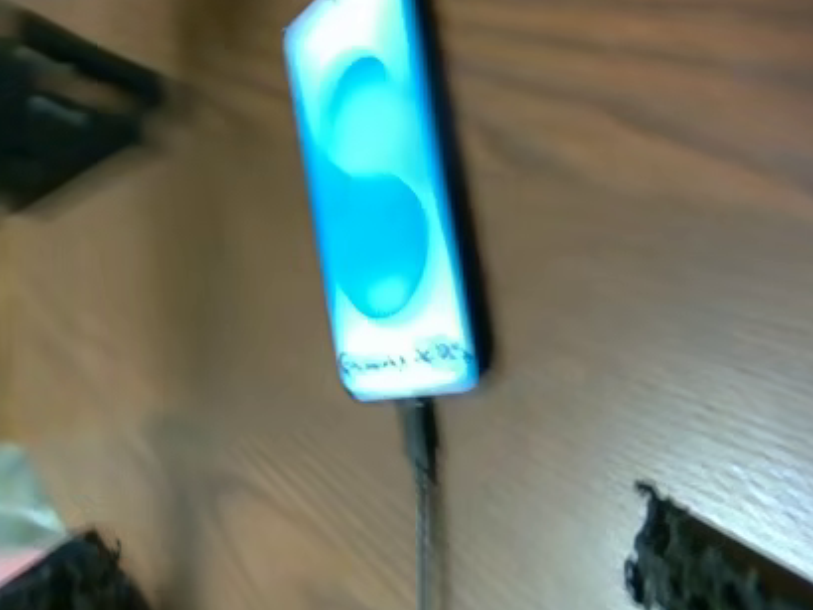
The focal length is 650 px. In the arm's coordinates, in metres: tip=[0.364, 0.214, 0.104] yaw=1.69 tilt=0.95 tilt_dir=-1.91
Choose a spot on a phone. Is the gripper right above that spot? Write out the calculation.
Phone: pixel (366, 86)
Going straight down, the gripper lands at: (695, 460)
Offset right in the picture ≈ -0.110 m
Offset up in the picture ≈ 0.119 m
Picture right, in the arm's axes = (cos(yaw), sin(yaw)) = (cos(1.69), sin(1.69)) = (-0.119, 0.993)
Picture up, in the arm's axes = (-sin(yaw), cos(yaw)) = (-0.993, -0.119)
Move = offset right · picture right + offset up · picture up = -0.110 · (-0.119, 0.993) + 0.119 · (-0.993, -0.119) = (-0.105, -0.123) m
Target = tip + move = (0.364, 0.214) + (-0.105, -0.123) = (0.259, 0.091) m
Length of the move = √((-0.105)² + (-0.123)²) = 0.162 m
Lined up (within 0.02 m)? 0.162 ≥ 0.02, so no
